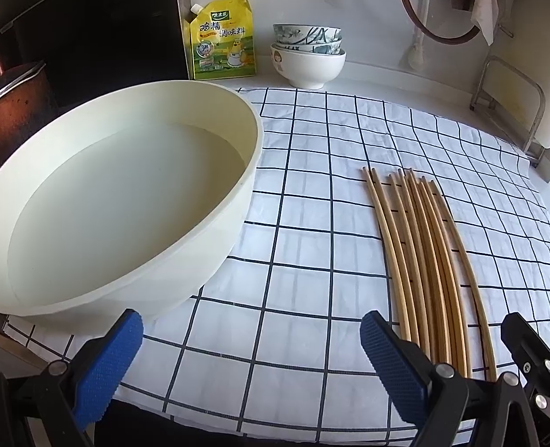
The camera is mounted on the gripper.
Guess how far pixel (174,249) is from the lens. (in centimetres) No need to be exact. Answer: Roughly 12 centimetres.
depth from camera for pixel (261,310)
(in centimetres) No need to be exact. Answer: 18 centimetres from the camera.
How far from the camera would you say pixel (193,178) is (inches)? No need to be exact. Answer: I'd estimate 9 inches.
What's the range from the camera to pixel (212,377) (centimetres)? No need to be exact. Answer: I'd say 14 centimetres.
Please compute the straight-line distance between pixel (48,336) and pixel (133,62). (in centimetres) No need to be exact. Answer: Roughly 49 centimetres in a straight line.
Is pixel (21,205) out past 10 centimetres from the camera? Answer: Yes
